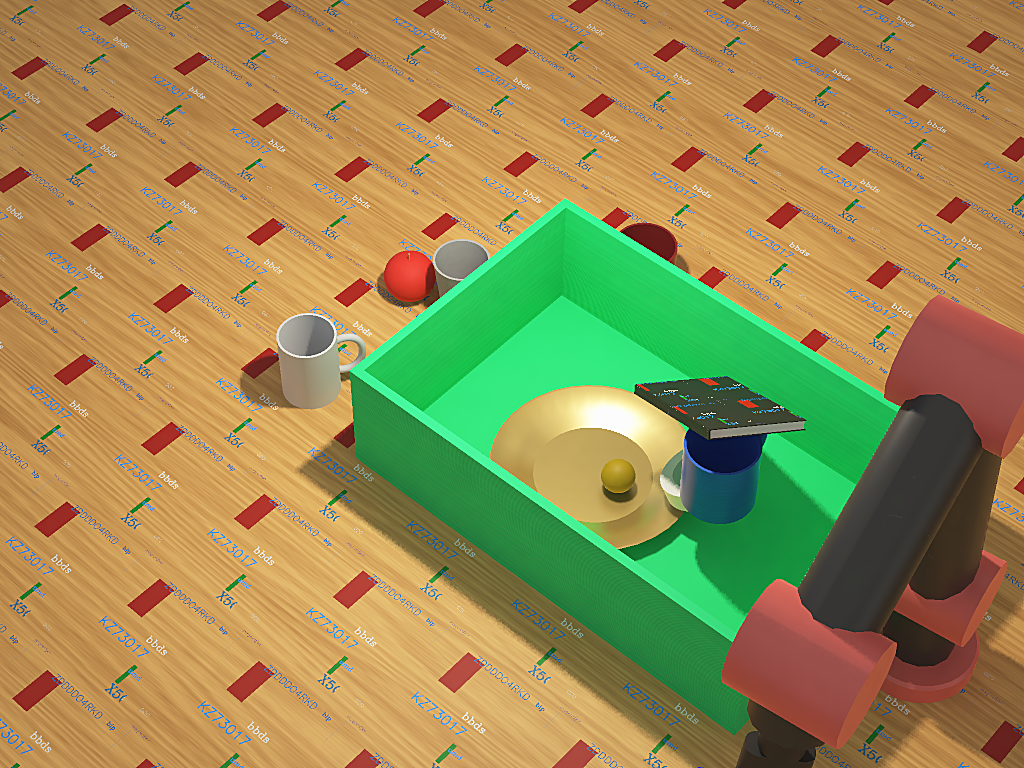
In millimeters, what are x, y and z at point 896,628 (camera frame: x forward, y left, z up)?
(2183, -437, -278)

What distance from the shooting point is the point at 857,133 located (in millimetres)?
2843

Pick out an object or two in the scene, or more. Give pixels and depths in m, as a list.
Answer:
- plate (578, 449): 2.441 m
- mug (716, 488): 2.210 m

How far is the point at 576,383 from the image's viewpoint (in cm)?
251.7

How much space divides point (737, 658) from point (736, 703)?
0.466 metres

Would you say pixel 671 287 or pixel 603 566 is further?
pixel 671 287

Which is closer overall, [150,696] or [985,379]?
[985,379]

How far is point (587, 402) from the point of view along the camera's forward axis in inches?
97.52

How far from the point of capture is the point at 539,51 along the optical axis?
2955 mm

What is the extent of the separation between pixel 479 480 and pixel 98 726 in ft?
1.694

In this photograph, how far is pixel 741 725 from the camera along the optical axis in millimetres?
2184

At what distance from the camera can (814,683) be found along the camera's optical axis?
165.8cm

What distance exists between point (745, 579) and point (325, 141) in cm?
95.3

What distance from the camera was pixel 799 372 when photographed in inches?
92.90

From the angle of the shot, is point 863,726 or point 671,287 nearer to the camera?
point 863,726

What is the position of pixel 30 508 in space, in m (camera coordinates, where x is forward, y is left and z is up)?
(2.378, 0.596, -0.154)

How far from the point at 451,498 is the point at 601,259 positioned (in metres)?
0.402

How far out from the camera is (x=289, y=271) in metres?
2.646
